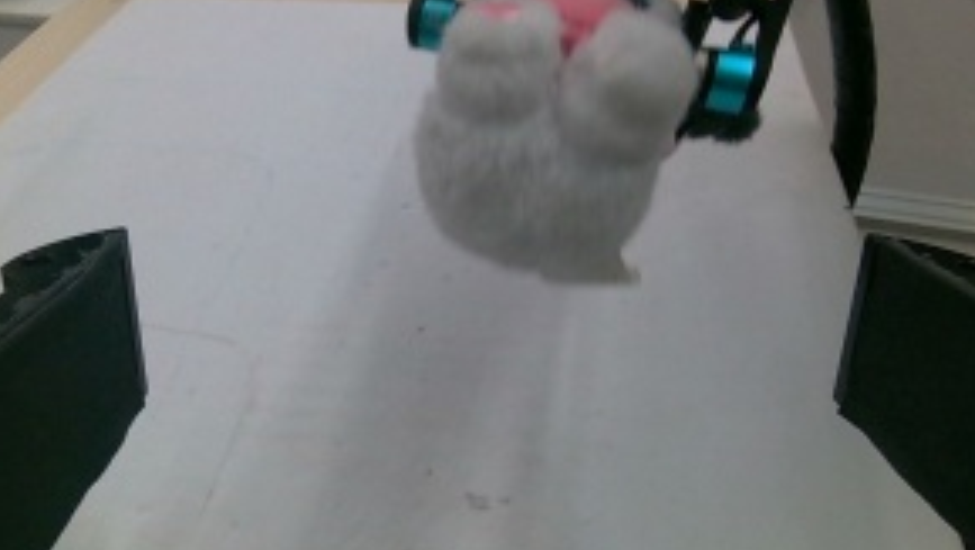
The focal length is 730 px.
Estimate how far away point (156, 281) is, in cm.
36.1
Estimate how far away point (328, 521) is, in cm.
26.6
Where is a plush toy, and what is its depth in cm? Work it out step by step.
Pixel: (565, 72)
Endpoints: (437, 77), (668, 154)
Apparent span = sqrt((668 - 437)^2 + (154 - 77)^2) = 243 px
Real span ≈ 4.4 cm
Distance from the camera = focal length * real span / apparent span = 730 * 4.4 / 243 = 13.2 cm
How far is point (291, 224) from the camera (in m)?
0.385
